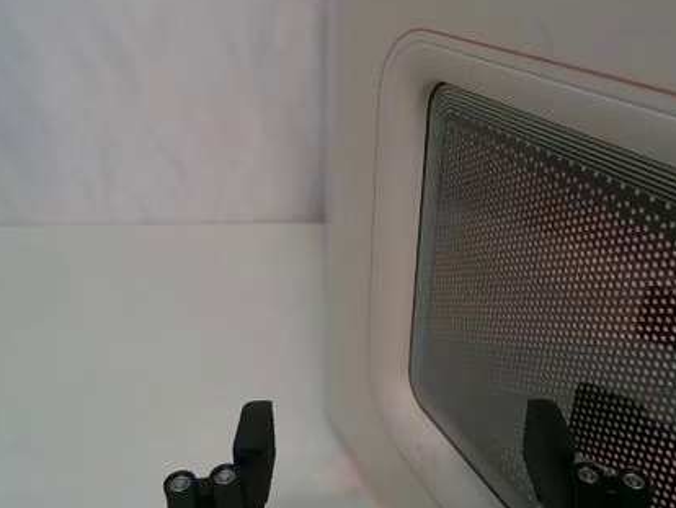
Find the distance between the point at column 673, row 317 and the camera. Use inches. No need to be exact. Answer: About 6 in.
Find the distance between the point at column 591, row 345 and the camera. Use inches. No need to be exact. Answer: About 7 in.
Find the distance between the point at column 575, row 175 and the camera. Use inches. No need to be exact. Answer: About 6 in.
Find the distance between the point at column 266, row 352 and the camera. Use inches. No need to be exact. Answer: About 17 in.
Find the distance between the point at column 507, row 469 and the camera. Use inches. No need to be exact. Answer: About 9 in.
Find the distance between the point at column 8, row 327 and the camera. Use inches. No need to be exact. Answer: About 17 in.
